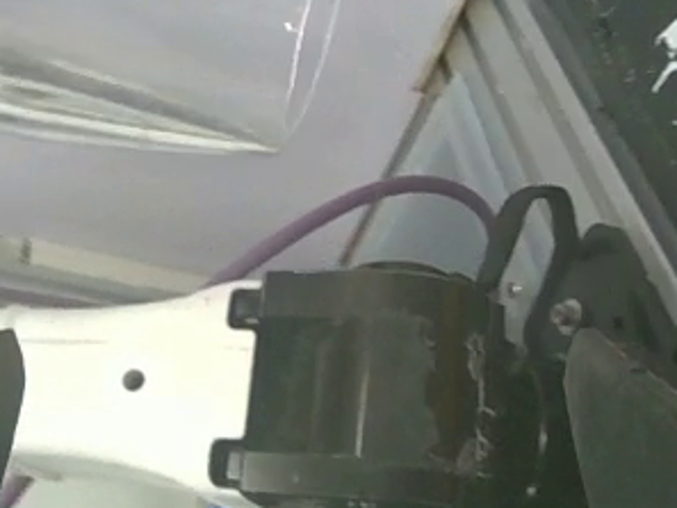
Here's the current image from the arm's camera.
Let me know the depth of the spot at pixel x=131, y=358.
29.8 centimetres
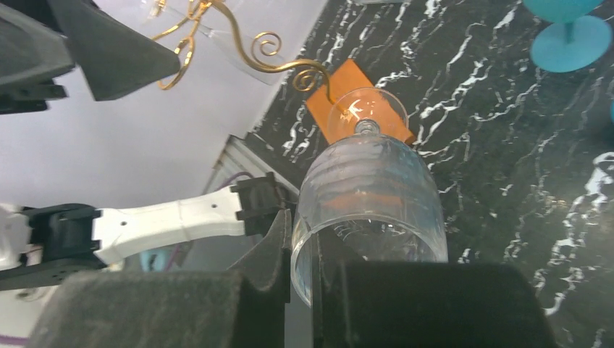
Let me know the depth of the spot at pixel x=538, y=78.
39.4 centimetres
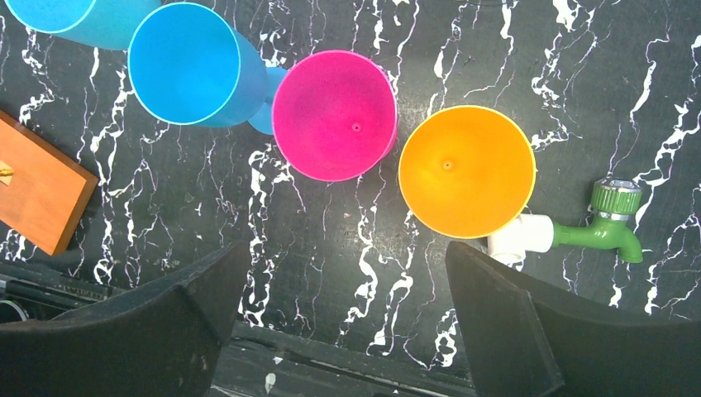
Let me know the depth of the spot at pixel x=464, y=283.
12.4 centimetres
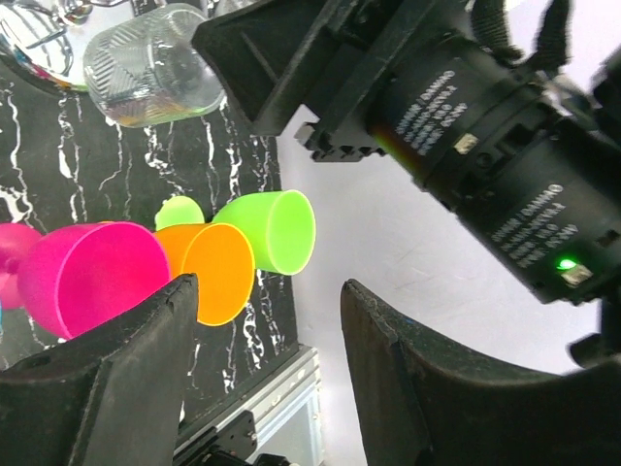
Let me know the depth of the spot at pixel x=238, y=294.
36.1 centimetres
